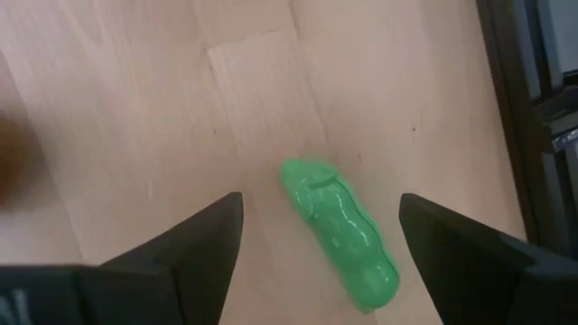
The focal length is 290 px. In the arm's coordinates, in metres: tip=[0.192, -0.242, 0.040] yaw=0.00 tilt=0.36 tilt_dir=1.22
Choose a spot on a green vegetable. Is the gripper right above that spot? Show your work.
Green vegetable: at (341, 229)
Where the gripper would land: (306, 202)
Error right in the image ≈ 0.016 m
Error up in the image ≈ -0.012 m
Image right, in the arm's axes = (cos(yaw), sin(yaw)) = (cos(0.00), sin(0.00)) = (1.000, 0.000)
Image up, in the arm's axes = (-sin(yaw), cos(yaw)) = (0.000, 1.000)
Move = error right × image right + error up × image up = 0.016 × (1.000, 0.000) + (-0.012) × (0.000, 1.000) = (0.016, -0.012) m
Target = tip + move = (0.192, -0.242) + (0.016, -0.012) = (0.208, -0.254) m
Length of the move = √(0.016² + (-0.012)²) = 0.02000 m
Lined up (within 0.02 m)? 0.02000 ≥ 0.02, so no
